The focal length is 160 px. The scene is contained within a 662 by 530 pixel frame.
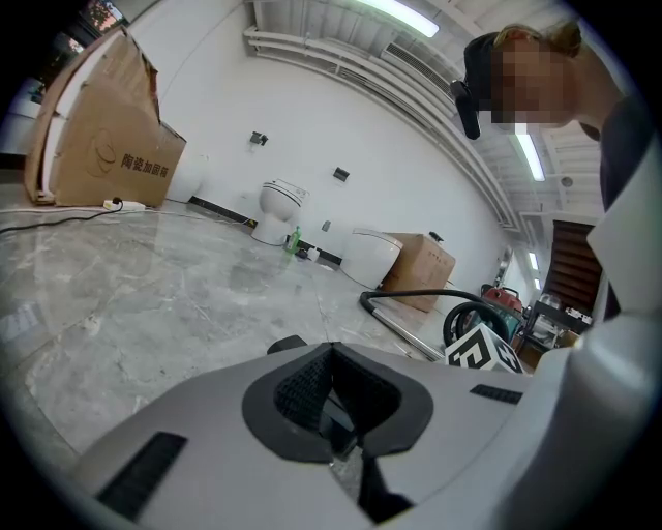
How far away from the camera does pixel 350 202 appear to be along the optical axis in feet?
6.309

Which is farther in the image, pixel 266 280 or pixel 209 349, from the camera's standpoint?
pixel 266 280

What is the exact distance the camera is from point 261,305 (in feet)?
1.193

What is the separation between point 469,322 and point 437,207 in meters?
2.077

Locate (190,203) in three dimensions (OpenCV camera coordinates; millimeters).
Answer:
(-1656, -758, 1431)

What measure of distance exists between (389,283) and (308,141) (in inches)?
76.07

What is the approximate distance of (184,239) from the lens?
482 mm

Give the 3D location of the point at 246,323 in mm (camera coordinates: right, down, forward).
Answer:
(-164, 113, 280)

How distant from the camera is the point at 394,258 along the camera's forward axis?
1.313m

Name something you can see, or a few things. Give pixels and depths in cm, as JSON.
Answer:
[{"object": "toilet", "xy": [277, 208], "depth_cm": 110.1}]

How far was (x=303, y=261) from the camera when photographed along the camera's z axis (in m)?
1.204

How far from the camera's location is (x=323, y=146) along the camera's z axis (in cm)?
169.1

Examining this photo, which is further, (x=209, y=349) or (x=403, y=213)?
(x=403, y=213)

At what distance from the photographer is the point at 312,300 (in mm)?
545

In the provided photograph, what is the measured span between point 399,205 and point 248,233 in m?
1.959

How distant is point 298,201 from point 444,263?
4.802ft

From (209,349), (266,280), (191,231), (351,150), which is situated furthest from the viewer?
(351,150)

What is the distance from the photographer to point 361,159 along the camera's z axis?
180.7cm
